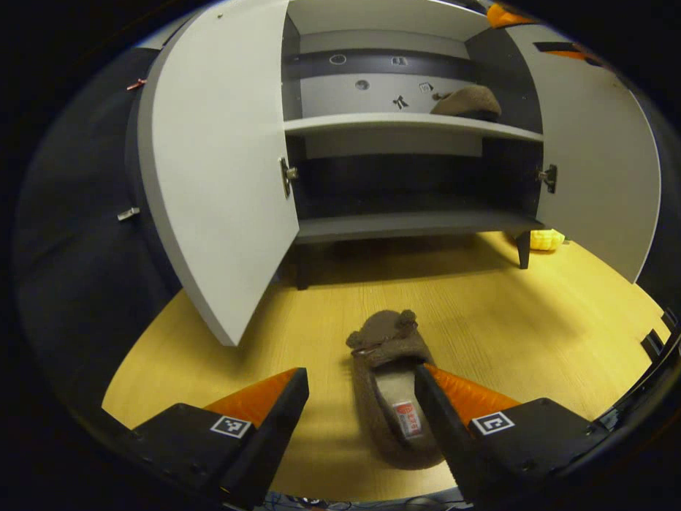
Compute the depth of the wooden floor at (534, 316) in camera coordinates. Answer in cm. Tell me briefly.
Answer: Looking through the camera, the wooden floor at (534, 316) is about 28.0 cm away.
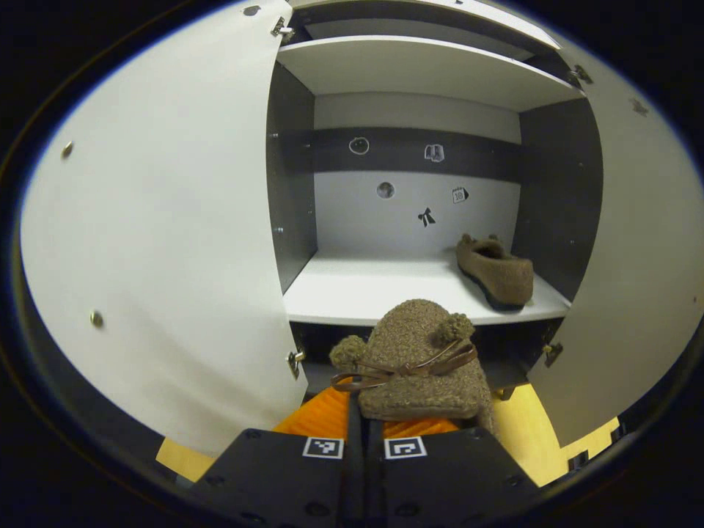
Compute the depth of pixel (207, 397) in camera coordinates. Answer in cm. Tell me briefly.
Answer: Looking through the camera, pixel (207, 397) is about 13.7 cm away.
